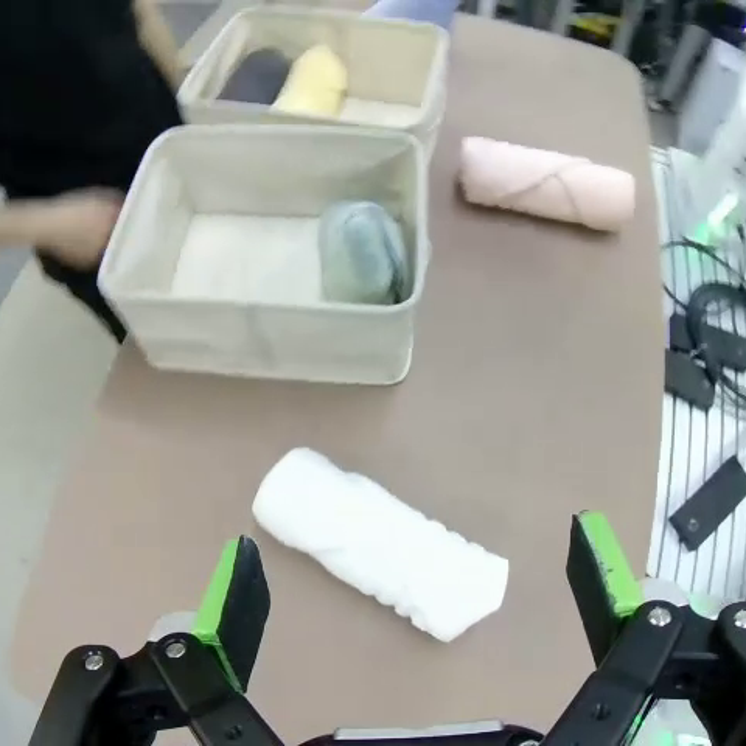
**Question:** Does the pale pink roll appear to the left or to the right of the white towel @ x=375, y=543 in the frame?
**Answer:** right

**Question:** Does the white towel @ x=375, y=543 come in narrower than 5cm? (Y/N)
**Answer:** N

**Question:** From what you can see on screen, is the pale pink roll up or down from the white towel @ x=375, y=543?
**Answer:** up

